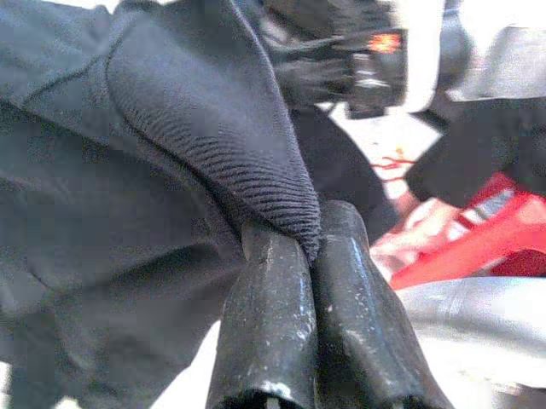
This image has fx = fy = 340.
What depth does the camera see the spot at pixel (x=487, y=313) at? Close to 0.349 meters.
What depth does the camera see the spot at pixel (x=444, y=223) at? Close to 0.880 meters.
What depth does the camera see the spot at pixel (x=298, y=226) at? Close to 0.071 meters.
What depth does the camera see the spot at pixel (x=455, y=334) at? Close to 0.370 meters.
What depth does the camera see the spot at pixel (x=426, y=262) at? Close to 0.892 meters.
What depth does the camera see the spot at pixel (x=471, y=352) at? Close to 0.361 meters.
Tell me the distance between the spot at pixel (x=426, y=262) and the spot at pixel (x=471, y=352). Somewhere around 0.565 meters.
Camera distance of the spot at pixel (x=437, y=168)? Roughly 0.863 meters.
